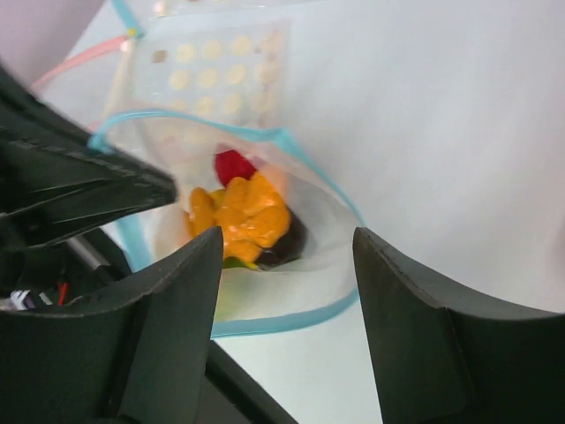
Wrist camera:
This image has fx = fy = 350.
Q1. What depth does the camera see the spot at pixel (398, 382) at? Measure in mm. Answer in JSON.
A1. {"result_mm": 90}

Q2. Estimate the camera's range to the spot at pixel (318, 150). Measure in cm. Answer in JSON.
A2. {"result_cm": 40.5}

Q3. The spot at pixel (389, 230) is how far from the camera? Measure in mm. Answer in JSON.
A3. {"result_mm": 358}

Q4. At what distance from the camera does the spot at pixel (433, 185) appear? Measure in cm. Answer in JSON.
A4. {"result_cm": 35.5}

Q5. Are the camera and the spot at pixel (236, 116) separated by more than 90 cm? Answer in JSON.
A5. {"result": false}

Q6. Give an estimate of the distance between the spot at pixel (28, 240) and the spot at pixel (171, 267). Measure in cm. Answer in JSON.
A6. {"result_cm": 13.8}

